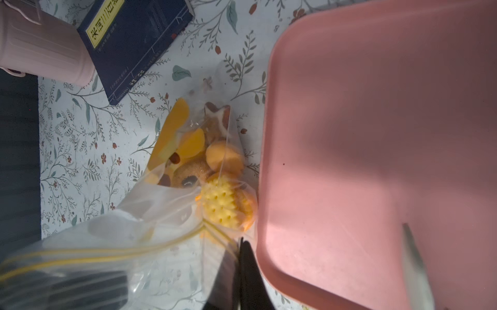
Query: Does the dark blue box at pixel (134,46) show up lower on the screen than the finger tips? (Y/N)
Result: N
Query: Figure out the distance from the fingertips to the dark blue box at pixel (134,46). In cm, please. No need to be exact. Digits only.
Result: 27
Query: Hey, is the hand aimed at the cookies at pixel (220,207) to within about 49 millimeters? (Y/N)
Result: Y
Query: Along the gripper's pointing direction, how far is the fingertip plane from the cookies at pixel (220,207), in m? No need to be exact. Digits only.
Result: 0.05
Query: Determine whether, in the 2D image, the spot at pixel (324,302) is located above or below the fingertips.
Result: below
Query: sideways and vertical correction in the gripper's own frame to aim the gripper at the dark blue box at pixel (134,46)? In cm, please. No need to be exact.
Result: 14 to the left, 10 up
